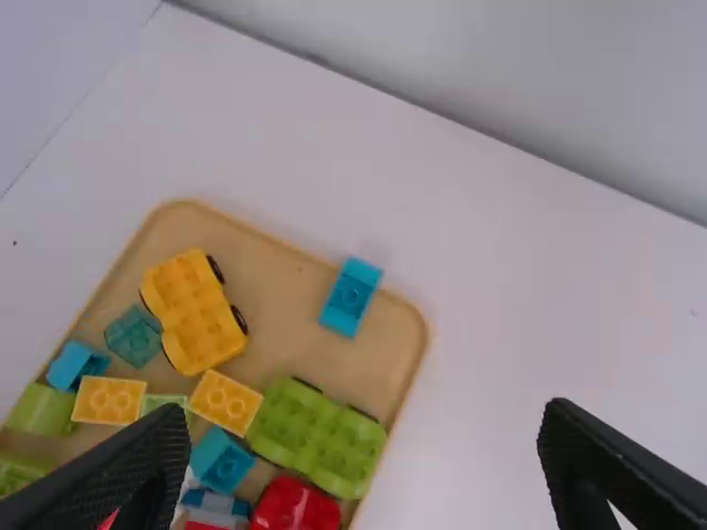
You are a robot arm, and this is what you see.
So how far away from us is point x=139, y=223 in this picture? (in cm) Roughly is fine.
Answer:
39 cm.
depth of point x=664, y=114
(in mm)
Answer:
351 mm.
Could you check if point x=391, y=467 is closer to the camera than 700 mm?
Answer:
Yes.
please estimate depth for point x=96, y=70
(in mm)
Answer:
428 mm.
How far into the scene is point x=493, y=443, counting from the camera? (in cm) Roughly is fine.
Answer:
34 cm.
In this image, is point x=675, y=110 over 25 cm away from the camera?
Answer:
Yes.
